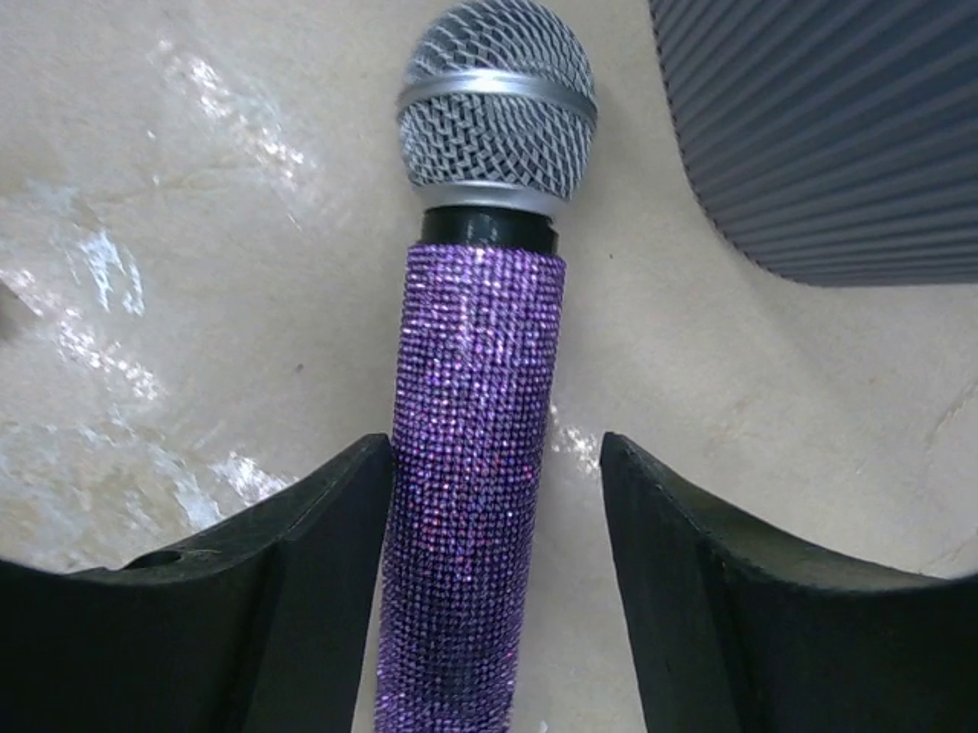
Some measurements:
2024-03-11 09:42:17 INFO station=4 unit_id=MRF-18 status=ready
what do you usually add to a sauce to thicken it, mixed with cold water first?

cornstarch

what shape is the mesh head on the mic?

It's rounded, roughly like a ball.

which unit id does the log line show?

The unit id is MRF-18.

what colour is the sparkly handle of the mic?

purple

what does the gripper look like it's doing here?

It looks like it's lining up to grab the microphone.

